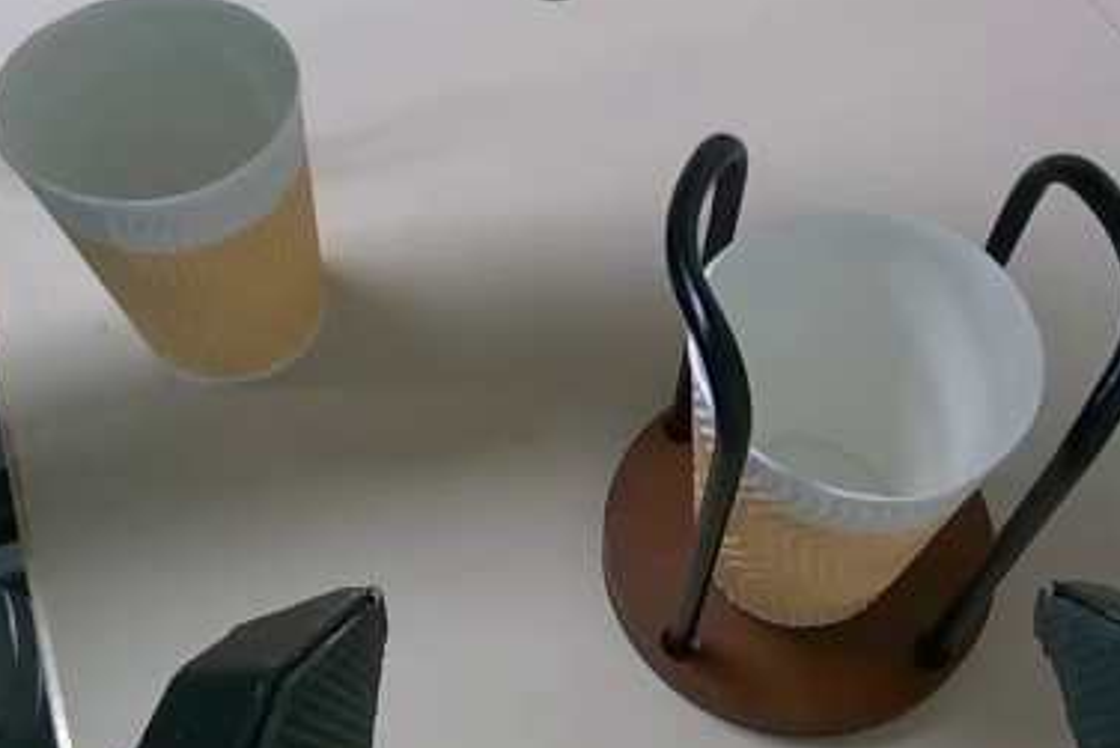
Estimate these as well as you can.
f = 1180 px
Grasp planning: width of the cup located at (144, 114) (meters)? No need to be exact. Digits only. 0.07
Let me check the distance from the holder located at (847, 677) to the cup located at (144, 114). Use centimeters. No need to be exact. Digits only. 24
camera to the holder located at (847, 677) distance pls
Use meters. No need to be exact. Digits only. 0.30
